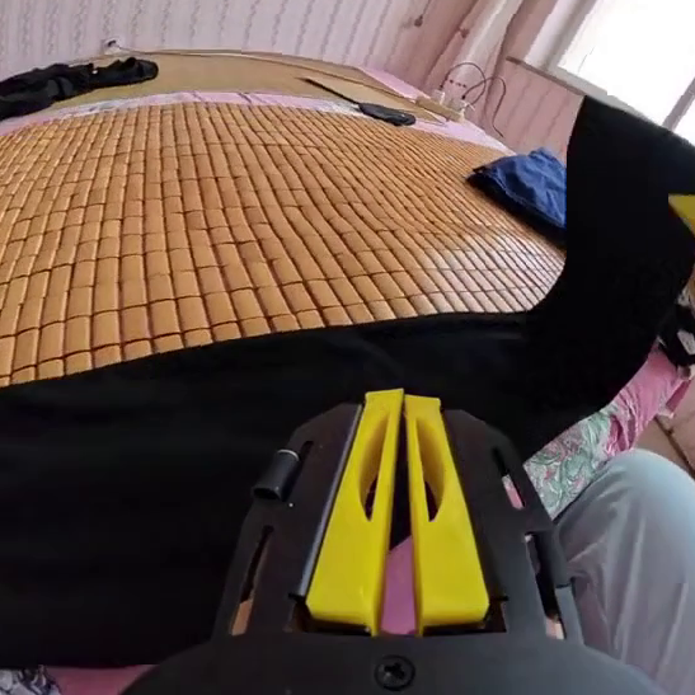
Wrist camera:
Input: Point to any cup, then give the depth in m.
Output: No cup visible.
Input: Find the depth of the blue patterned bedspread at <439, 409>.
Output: Not in view.
Input: Tell me how far into the scene the mat at <175, 228> sits, measured from the camera.
Output: ~0.413 metres.
Input: I need the actual distance from pixel <544, 235> to pixel <287, 384>, not the on-screen one.
Output: ~0.706 metres.
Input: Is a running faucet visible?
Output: No.
